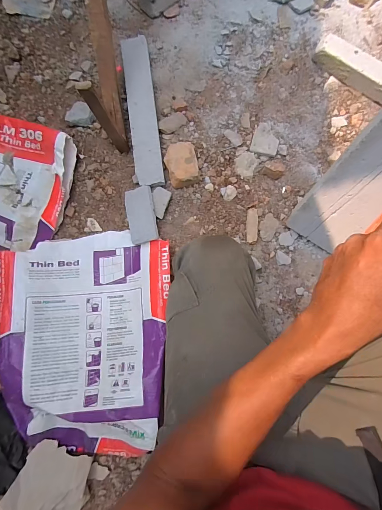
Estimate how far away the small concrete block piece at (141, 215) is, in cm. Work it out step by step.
Opposite edges: (136, 188), (145, 242)
Actual size ≈ 14.6 cm
Size in pixels = sqrt((145 - 136)^2 + (242 - 188)^2) = 55 px
Focal length ≈ 280 px
Depth = focal length * actual size / size in pixels = 280 * 14.6 / 55 = 74.3 cm
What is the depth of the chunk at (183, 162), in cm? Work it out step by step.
Opposite edges: (176, 142), (186, 186)
Actual size ≈ 12.1 cm
Size in pixels = sqrt((186 - 176)^2 + (186 - 142)^2) = 45 px
Depth = focal length * actual size / size in pixels = 280 * 12.1 / 45 = 75.3 cm
